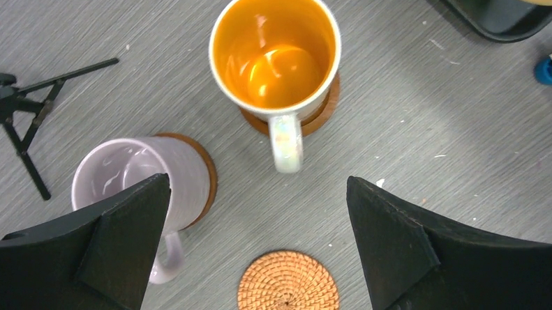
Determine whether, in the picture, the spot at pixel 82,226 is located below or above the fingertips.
Below.

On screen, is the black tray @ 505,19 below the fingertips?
No.

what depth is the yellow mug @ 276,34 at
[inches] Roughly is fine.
10

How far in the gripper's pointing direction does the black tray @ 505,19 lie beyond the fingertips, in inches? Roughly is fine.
8

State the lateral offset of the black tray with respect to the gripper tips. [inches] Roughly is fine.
right by 10

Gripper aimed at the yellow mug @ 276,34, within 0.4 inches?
No.

